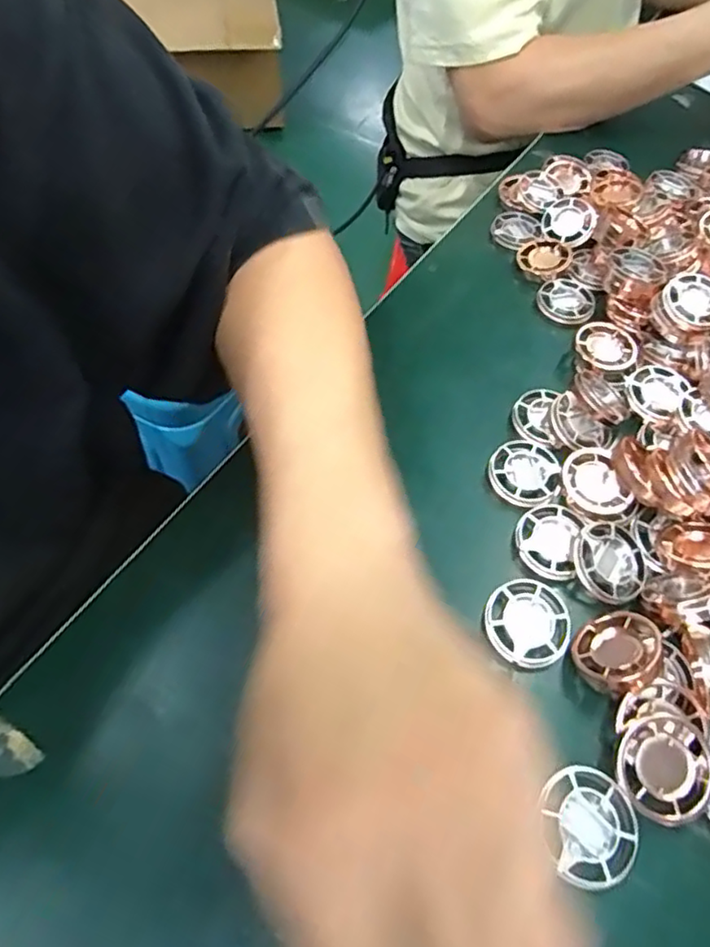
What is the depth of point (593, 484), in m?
0.336
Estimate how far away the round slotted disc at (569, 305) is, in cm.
44.1
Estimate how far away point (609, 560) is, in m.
0.308
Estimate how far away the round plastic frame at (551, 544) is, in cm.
32.4
